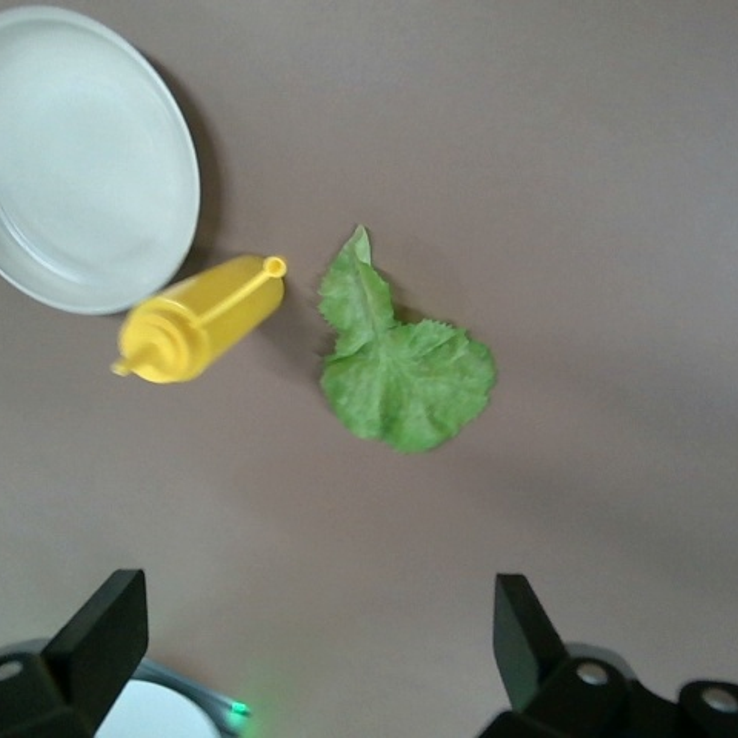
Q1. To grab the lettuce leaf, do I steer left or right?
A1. Right.

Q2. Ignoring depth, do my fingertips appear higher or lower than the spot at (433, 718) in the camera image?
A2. Higher.

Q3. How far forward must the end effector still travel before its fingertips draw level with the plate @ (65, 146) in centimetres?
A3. 28.3 centimetres.

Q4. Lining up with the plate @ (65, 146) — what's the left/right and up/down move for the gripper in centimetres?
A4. Left: 20.0 centimetres; up: 18.9 centimetres.

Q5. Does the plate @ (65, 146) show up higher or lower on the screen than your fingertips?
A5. Higher.

